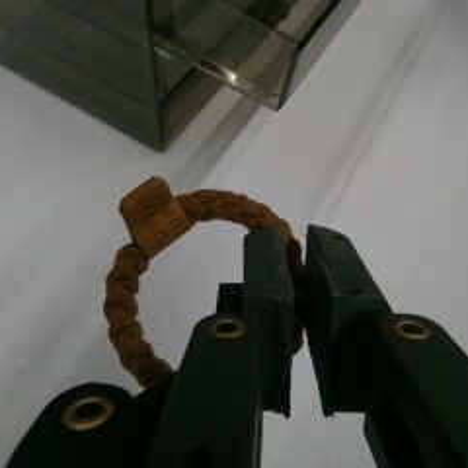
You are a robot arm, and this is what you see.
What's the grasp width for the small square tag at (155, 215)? approximately 1.2 cm
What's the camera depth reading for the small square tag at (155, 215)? approximately 9.0 cm
